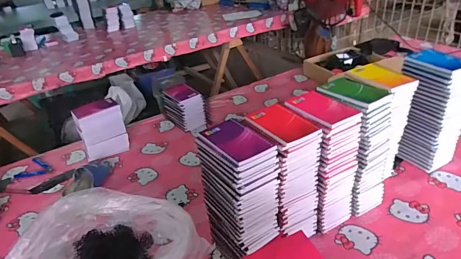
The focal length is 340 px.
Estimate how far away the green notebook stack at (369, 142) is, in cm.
79.1
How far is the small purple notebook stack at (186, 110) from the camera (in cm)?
123.2
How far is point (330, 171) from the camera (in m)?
0.70
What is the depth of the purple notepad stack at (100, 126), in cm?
115.5
